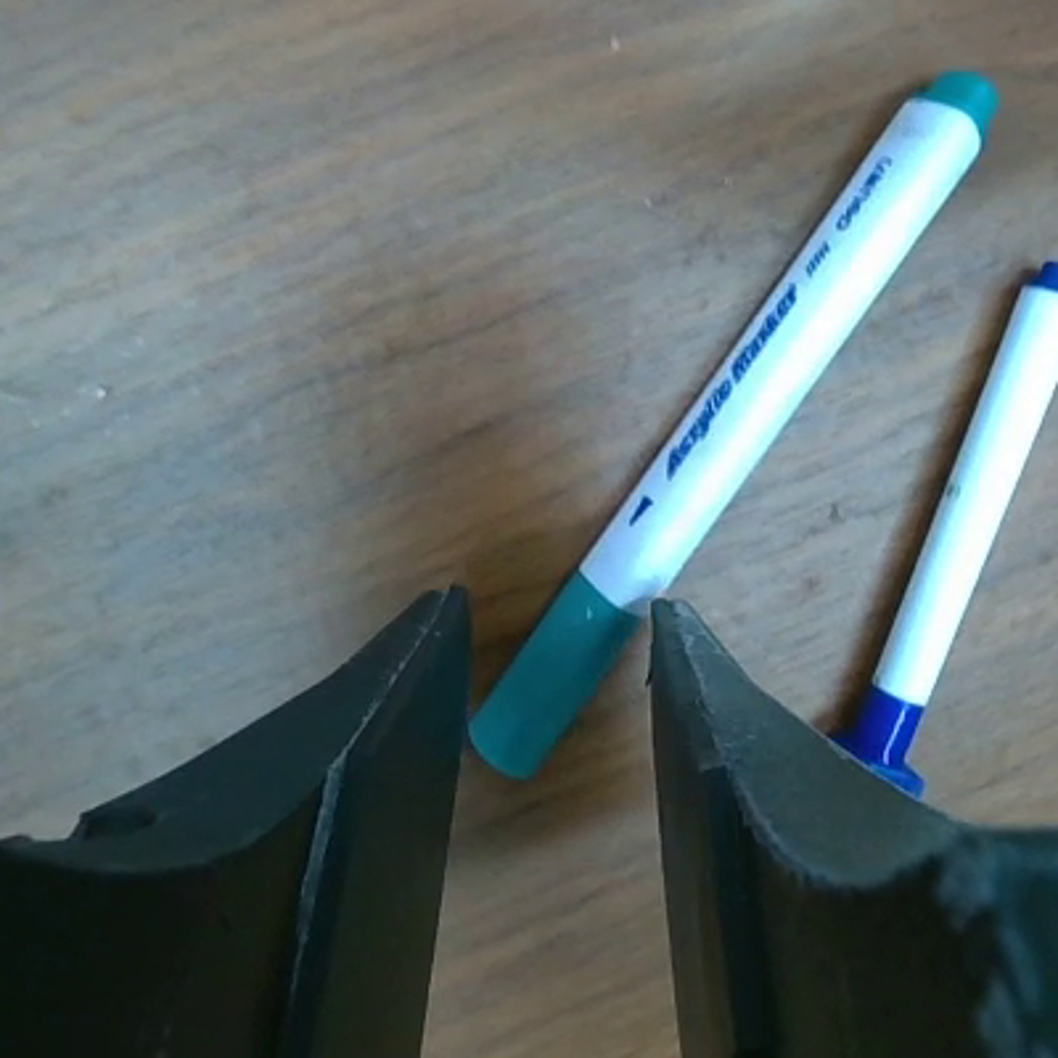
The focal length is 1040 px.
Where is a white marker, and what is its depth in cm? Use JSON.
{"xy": [924, 152], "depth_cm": 14.8}
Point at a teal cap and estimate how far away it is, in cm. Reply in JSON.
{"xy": [577, 641], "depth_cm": 15.4}
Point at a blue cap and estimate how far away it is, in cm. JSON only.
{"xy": [890, 720], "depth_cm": 16.0}
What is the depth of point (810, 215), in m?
0.157
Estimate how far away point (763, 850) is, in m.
0.064
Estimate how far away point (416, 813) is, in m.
0.106
